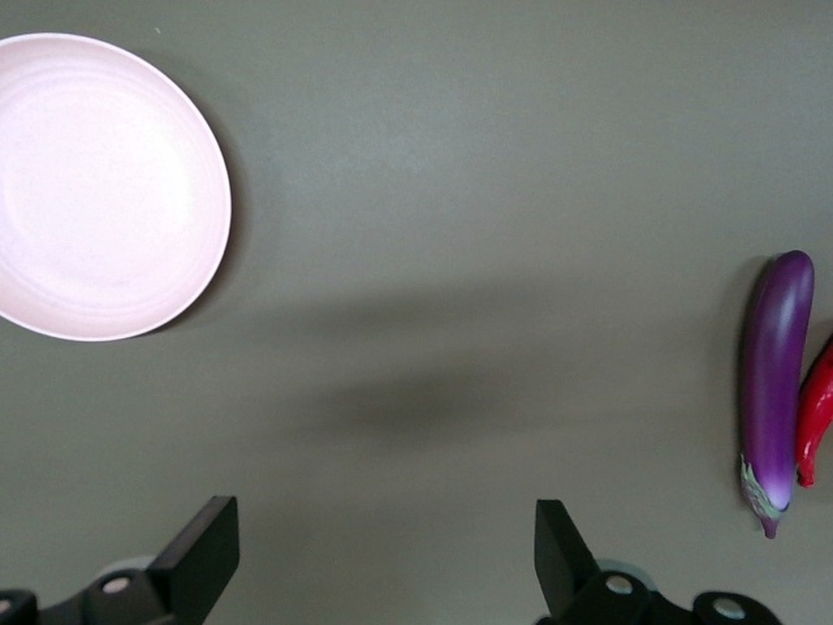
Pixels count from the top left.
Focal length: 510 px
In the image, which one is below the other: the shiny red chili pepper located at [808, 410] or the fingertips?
In the image, the fingertips are below the shiny red chili pepper located at [808, 410].
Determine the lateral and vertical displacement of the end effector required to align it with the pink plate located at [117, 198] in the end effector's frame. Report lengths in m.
In the gripper frame, pointing the fingers straight at the pink plate located at [117, 198] calls for a shift of 0.201 m left and 0.129 m up.
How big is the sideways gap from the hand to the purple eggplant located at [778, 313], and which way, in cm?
Approximately 28.5 cm right.
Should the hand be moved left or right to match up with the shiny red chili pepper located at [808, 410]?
Should be right.
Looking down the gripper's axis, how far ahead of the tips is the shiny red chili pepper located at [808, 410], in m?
Looks like 0.256 m.
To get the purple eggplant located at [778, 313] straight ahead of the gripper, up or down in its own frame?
In the gripper's own frame, pointing straight at the purple eggplant located at [778, 313] requires the gripper to move up.
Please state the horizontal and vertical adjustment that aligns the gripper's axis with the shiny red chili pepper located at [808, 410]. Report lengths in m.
In the end effector's frame, pointing the fingers straight at the shiny red chili pepper located at [808, 410] calls for a shift of 0.338 m right and 0.039 m down.
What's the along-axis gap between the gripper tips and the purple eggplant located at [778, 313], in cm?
Around 22.5 cm to go.
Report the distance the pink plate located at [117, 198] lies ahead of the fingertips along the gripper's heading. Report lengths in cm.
About 19.7 cm along the axis.
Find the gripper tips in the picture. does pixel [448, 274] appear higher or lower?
Pixel [448, 274] is higher in the picture.
